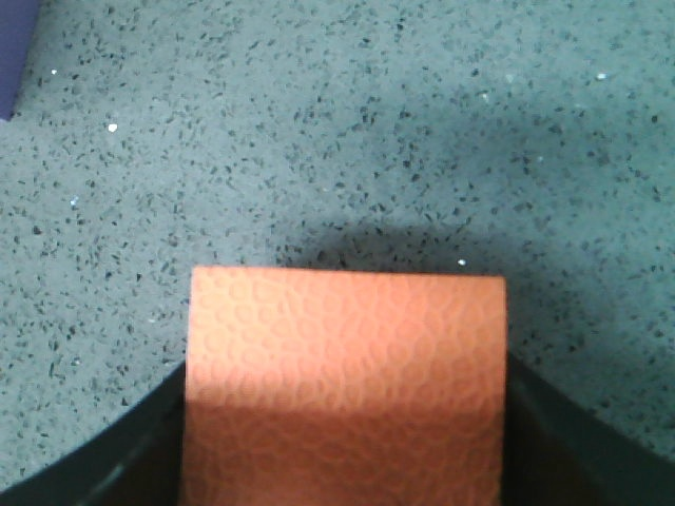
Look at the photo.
> Depth-wise, which is further back, the surface at [441, 102] or the surface at [338, 450]?
The surface at [441, 102]
> What is the distance between the camera and the orange cube at [344, 368]?
3.5 in
> The surface at [373, 452] or the surface at [673, 147], which one's closer?
The surface at [373, 452]
> Estimate how far from the lens the surface at [25, 190] is.
7.0 in
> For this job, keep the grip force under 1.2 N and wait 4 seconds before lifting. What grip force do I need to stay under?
You need to stay under 1.2 N.
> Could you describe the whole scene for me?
A textured orange block fills the lower middle of the view, with blurry dark gripper fingers on either side of it. Behind it is a grey-green surface covered in dark speckles and a few pale specks. Part of a dark purple-blue object shows in the top left corner.
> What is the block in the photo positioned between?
The orange block is between the two dark gripper fingers at the bottom of the view.
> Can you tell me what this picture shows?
It shows a close-up of an orange block with a bumpy texture between dark gripper fingers, above a speckled grey-green surface.
